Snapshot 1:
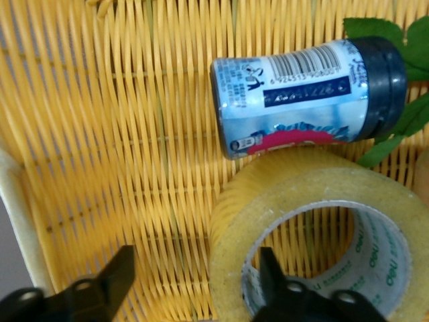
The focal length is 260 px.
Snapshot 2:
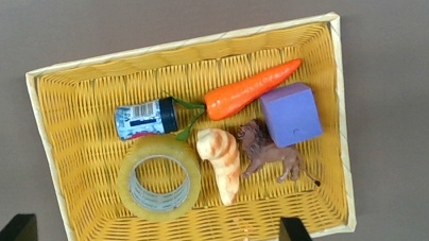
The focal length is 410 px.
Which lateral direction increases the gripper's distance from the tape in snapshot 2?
right

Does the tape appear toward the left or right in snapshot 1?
right

